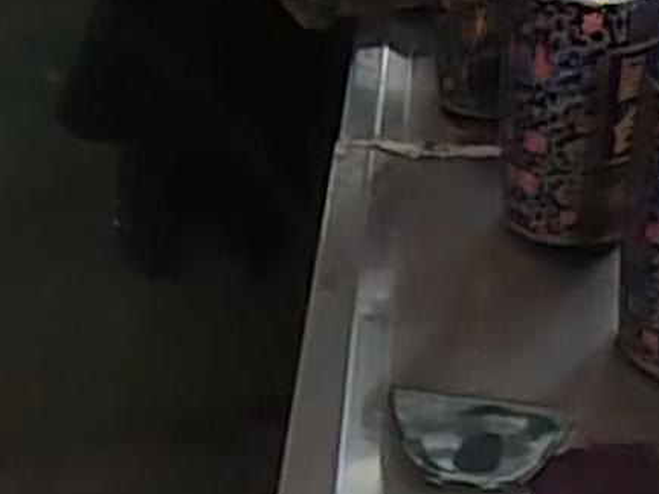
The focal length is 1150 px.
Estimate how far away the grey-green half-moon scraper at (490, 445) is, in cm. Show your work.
Edge pixels: (390, 406), (570, 429)
True span ≈ 8.1 cm
Apparent span = √((570 − 390)² + (429 − 406)²) = 181 px
Distance = focal length × true span / apparent span = 1150 × 8.1 / 181 = 51.5 cm
